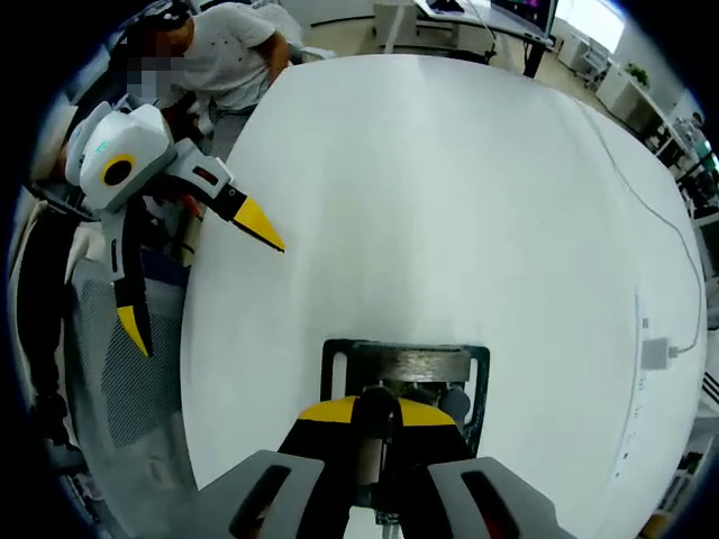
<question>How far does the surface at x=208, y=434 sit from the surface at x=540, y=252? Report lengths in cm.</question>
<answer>Just about 40.3cm.</answer>
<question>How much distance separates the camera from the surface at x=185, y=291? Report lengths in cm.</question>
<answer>22.4cm, roughly.</answer>
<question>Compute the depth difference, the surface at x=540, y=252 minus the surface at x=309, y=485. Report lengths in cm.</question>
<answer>About 15.0cm.</answer>
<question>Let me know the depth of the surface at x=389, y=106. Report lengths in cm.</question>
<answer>It's about 25.0cm away.</answer>
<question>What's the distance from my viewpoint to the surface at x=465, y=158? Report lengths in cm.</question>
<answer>It's roughly 22.1cm from the lens.</answer>
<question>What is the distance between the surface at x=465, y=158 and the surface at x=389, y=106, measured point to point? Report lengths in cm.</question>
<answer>Straight line: 13.0cm.</answer>
